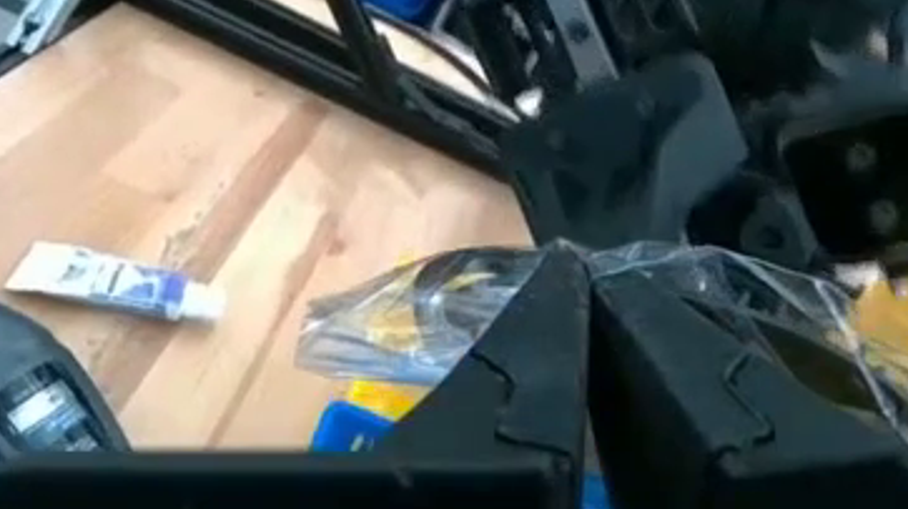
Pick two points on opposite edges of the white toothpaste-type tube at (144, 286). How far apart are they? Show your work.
Actual span ≈ 10.1 cm
Edges: (19, 264), (224, 301)
Apparent span = sqrt((224 - 19)^2 + (301 - 264)^2) = 208 px
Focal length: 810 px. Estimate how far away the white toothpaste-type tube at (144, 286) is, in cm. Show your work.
Depth = focal length * actual span / apparent span = 810 * 10.1 / 208 = 39.3 cm
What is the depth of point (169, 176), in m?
0.504
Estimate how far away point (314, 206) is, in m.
0.540
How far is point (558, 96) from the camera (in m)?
0.217
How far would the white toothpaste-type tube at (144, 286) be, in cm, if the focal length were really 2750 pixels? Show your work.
Depth = focal length * actual span / apparent span = 2750 * 10.1 / 208 = 133.5 cm
